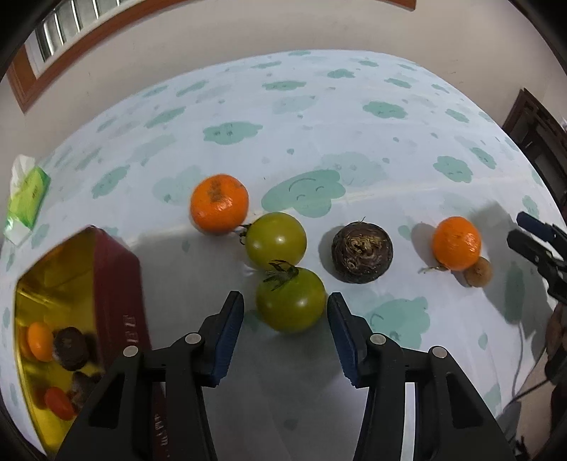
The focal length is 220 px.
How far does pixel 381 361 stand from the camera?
6.1 centimetres

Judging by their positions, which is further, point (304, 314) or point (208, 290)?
point (208, 290)

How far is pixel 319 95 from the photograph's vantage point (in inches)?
9.78

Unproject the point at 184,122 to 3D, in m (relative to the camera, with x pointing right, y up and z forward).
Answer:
(-0.130, 0.153, 0.233)

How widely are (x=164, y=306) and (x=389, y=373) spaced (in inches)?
5.42

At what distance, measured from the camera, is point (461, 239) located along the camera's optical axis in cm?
10.8

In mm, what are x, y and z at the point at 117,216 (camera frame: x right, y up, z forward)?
(-164, 23, 168)

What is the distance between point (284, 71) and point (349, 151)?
250mm

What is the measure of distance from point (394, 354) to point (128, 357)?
0.098m

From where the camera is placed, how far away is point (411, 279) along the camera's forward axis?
131 millimetres

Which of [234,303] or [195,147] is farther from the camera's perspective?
[195,147]

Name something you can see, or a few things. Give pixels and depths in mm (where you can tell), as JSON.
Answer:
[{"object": "green tissue pack", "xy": [27, 199]}, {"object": "gold-lined red tin", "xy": [113, 270], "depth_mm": 107}, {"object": "dark cabinet", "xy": [535, 131]}, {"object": "small brown fruit", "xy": [478, 272]}, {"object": "green tomato", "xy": [291, 305], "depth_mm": 100}, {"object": "dark brown fruit", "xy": [362, 252], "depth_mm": 118}]

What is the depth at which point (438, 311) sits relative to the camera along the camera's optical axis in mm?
119

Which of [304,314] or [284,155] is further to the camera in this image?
[284,155]

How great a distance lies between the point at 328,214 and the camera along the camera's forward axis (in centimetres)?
15.7

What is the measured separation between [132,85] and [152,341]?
29.88 inches

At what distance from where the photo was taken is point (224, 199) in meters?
0.131

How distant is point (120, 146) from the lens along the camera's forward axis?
22.8cm
